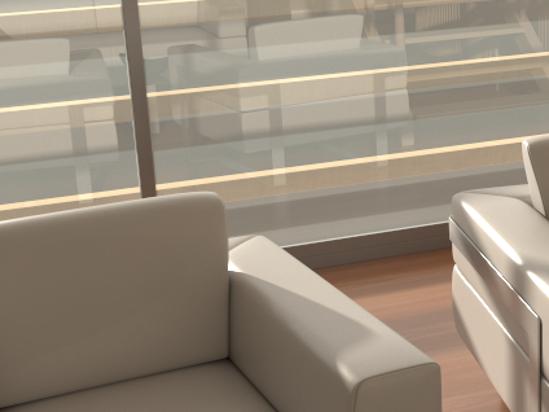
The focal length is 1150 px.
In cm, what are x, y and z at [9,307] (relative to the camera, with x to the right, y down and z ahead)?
(-52, 20, 233)

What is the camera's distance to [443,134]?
422cm

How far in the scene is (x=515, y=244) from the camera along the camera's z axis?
2530 mm

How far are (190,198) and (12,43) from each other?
1514mm

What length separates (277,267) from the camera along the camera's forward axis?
97.9 inches

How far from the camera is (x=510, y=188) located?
117 inches

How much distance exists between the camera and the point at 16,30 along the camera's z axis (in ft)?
12.3

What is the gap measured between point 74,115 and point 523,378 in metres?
1.96

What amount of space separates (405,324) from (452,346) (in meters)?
0.23

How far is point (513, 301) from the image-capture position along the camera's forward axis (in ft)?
8.11

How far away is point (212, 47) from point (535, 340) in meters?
1.92

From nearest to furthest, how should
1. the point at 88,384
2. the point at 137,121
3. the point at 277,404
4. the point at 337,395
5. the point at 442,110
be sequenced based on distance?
the point at 337,395 < the point at 277,404 < the point at 88,384 < the point at 137,121 < the point at 442,110

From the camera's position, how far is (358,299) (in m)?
3.88

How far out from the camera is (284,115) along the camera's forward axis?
404 centimetres

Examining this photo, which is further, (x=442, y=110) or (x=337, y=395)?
(x=442, y=110)

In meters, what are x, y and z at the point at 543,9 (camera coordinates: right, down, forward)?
(1.00, -0.73, 4.21)

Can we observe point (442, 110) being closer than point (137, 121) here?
No

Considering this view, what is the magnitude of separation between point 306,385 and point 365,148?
214cm

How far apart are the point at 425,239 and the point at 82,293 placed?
216 cm

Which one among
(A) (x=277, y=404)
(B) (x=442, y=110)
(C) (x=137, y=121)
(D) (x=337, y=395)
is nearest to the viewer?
(D) (x=337, y=395)

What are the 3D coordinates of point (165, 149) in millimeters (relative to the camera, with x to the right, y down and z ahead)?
(-368, -191, 3953)

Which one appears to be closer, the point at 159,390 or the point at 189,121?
the point at 159,390

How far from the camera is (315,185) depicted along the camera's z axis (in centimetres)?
413
